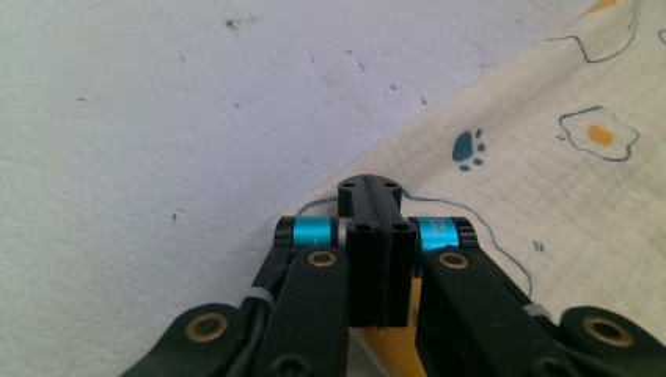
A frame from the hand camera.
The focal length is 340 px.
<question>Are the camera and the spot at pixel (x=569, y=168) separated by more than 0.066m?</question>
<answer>yes</answer>
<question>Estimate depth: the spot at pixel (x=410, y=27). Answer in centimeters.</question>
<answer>16.1</answer>
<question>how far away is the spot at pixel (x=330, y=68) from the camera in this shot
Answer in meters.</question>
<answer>0.144</answer>
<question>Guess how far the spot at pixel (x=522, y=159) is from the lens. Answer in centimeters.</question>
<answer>13.6</answer>
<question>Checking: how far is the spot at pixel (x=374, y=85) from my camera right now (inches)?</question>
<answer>5.6</answer>
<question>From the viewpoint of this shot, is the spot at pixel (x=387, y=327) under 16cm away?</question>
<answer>yes</answer>
